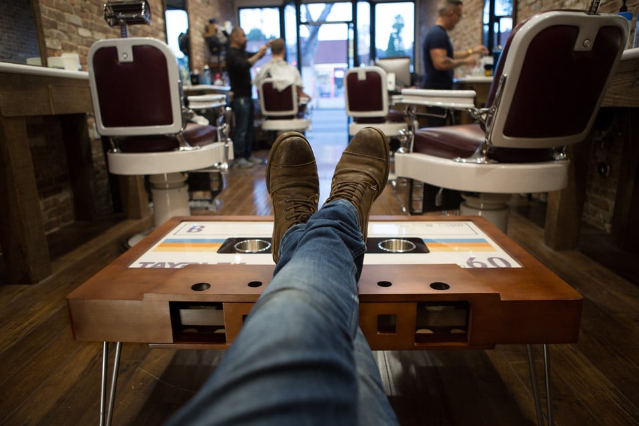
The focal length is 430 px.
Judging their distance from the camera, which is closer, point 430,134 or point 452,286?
point 452,286

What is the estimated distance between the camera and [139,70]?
185cm

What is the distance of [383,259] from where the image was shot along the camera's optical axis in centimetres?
112

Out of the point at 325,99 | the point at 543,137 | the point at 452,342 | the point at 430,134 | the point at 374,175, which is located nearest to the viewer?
the point at 452,342

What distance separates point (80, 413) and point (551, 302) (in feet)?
3.69

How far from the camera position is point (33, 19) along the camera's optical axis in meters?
2.45

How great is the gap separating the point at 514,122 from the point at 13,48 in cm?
254

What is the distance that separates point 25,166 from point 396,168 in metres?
1.60

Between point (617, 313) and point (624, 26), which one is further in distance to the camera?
point (617, 313)

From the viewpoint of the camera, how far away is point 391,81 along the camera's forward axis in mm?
4008

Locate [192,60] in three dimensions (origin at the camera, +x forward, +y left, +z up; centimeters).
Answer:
(548, 163, 195)

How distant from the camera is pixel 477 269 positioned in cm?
102

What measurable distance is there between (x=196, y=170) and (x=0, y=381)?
130cm

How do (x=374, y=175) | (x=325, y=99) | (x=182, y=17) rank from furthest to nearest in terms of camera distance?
1. (x=325, y=99)
2. (x=182, y=17)
3. (x=374, y=175)

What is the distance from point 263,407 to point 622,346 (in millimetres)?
1437

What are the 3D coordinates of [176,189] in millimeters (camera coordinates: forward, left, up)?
(2201, 736, 122)

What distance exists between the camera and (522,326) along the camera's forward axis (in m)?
0.83

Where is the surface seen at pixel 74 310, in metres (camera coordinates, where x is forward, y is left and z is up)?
(0.86, 0.49, -0.20)

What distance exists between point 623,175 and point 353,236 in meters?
2.03

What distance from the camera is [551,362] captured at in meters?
1.27

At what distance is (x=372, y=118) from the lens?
4.01 metres

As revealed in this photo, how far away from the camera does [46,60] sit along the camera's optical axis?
8.25 ft

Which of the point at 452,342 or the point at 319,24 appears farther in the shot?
the point at 319,24
